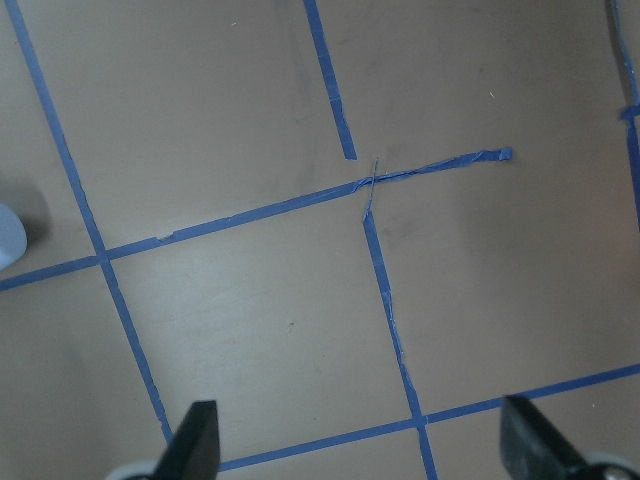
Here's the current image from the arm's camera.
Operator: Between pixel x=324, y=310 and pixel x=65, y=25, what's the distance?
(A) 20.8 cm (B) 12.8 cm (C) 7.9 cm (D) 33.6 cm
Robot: (D)
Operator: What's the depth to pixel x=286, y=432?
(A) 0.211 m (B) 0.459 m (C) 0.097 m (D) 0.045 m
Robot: (B)
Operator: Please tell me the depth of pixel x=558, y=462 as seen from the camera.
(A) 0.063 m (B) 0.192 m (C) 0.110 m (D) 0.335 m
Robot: (C)
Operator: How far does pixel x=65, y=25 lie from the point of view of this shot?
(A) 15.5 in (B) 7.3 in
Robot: (A)
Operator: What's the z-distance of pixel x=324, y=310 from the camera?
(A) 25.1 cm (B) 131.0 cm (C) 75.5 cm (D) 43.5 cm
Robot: (D)
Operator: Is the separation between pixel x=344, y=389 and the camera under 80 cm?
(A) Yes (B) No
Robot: (A)
